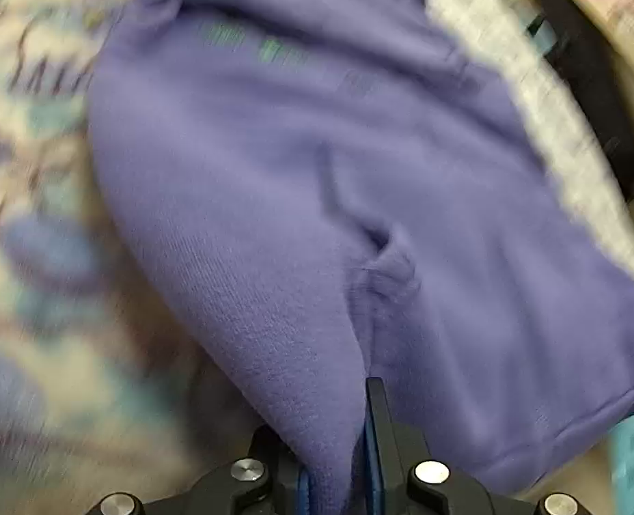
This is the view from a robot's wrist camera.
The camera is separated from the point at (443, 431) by 158 millimetres.
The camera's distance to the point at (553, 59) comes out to 1126 millimetres.
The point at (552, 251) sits 319 millimetres from the camera.
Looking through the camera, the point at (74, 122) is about 165 millimetres away.
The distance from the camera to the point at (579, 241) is 368 millimetres.
